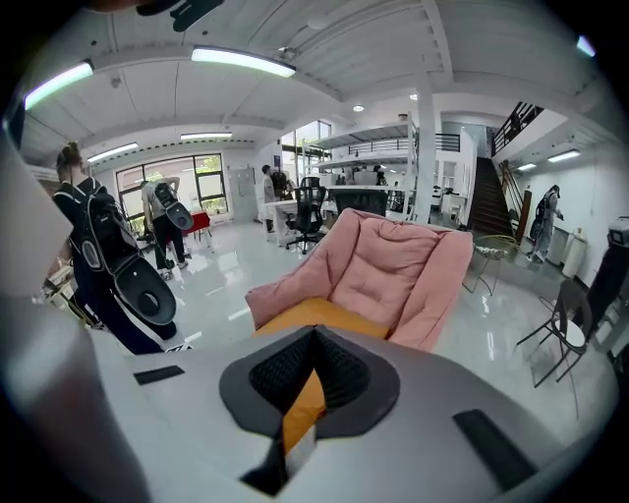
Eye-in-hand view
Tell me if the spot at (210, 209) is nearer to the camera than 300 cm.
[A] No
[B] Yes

[A] No

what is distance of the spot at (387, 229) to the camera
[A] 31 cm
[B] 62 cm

[B] 62 cm

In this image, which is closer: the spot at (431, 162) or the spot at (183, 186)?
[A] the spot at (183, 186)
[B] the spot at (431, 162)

[B] the spot at (431, 162)

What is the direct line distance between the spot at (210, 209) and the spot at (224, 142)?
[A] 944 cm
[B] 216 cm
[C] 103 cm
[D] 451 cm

[B] 216 cm

